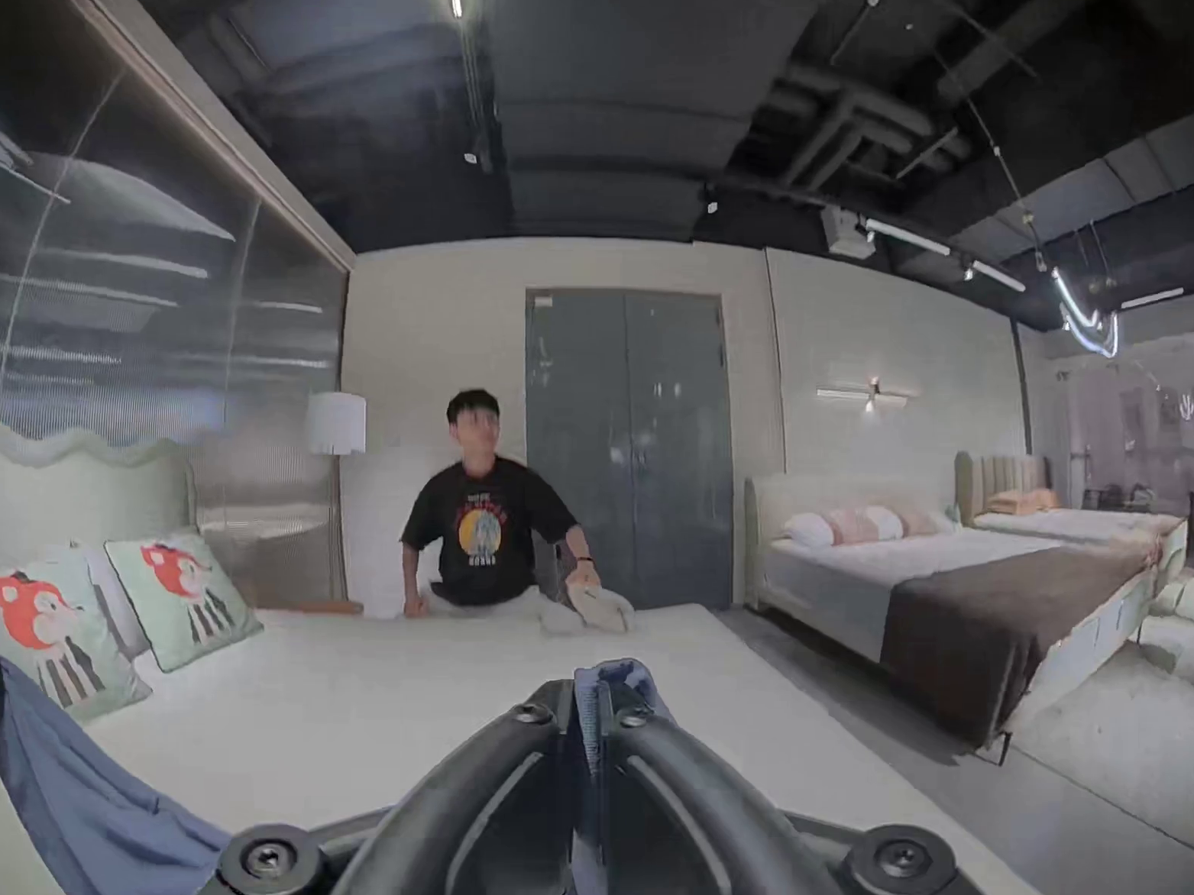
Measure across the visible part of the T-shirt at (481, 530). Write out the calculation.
True span ≈ 58.1 cm
Endpoints: (437, 593), (526, 467)
Span in pixels = √((526 - 437)² + (593 - 467)²) = 154 px
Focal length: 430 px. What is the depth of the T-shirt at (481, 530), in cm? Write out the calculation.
Distance from the camera = focal length × true span / span in pixels = 430 × 58.1 / 154 = 162.2 cm
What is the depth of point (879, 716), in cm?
132.7
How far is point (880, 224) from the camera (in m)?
2.196
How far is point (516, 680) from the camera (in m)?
0.887
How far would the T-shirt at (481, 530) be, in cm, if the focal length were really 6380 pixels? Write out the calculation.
Distance from the camera = focal length × true span / span in pixels = 6380 × 58.1 / 154 = 2407.0 cm
